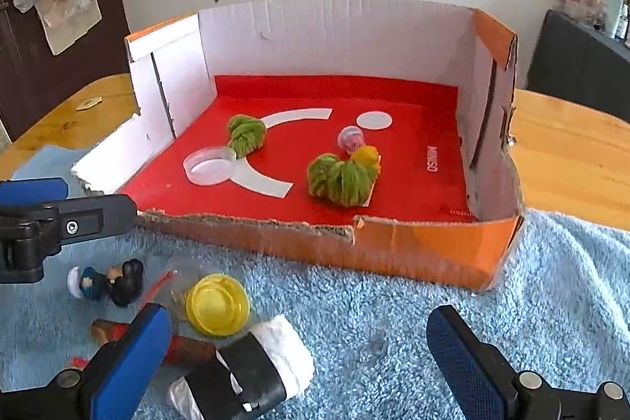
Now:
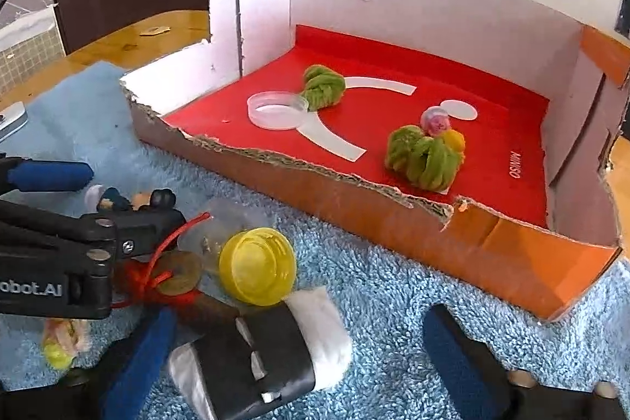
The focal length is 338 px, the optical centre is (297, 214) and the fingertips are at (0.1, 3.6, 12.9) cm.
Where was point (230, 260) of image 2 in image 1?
[195, 307]
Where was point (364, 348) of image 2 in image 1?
[320, 350]
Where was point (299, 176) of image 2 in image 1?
[233, 228]
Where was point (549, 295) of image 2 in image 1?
[473, 269]
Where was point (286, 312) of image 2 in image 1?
[251, 338]
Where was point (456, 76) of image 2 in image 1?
[368, 89]
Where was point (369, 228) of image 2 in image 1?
[305, 252]
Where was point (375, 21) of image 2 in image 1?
[283, 57]
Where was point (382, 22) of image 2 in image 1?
[291, 55]
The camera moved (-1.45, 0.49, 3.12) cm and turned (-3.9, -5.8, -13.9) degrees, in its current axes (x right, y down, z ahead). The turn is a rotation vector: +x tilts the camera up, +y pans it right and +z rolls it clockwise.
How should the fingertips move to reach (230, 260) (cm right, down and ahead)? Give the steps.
In image 1: (195, 307)
Lens distortion: too large to triangulate
Depth by eye ≈ 12.8 cm
Right of the camera = (x − centre x) × depth / focal length = (230 − 297) × 12.8 / 338 = -2.5 cm
Down from the camera = (y − centre y) × depth / focal length = (260 − 214) × 12.8 / 338 = 1.7 cm
Offset = (right, down, depth) − fingertips = (-2.5, 1.7, 12.8) − (0.1, 3.6, 12.9) = (-2.6, -1.9, -0.1) cm
If I closed now, would that point be between the fingertips? no
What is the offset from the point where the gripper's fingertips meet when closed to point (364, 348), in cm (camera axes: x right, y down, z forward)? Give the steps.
In image 1: (320, 350)
Lens distortion: too large to triangulate
Depth by eye ≈ 12.2 cm
Right of the camera ≈ 2.6 cm
Down from the camera ≈ 5.2 cm
Offset = (right, down, depth) − fingertips = (2.6, 5.2, 12.2) − (0.1, 3.6, 12.9) = (2.5, 1.6, -0.7) cm
If I closed now, would that point be between the fingertips? maybe
